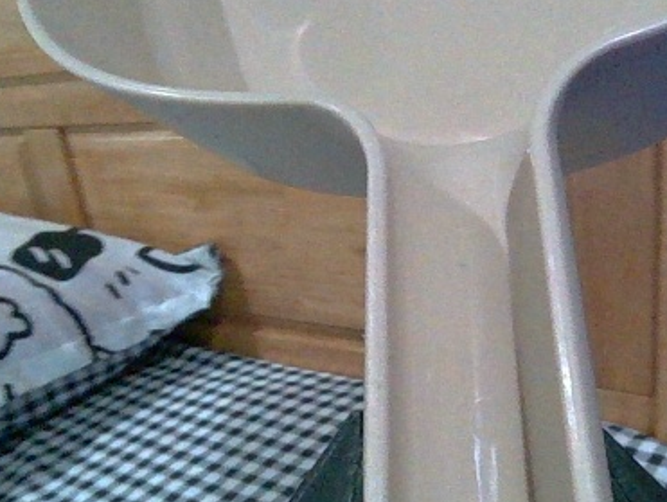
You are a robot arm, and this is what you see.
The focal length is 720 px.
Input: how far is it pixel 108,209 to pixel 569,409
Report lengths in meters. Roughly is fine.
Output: 0.75 meters
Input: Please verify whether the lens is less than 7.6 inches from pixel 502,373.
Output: Yes
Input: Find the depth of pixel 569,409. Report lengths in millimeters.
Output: 79 millimeters
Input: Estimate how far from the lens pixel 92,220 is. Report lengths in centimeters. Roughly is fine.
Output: 80 centimeters
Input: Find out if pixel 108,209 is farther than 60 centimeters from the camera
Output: Yes
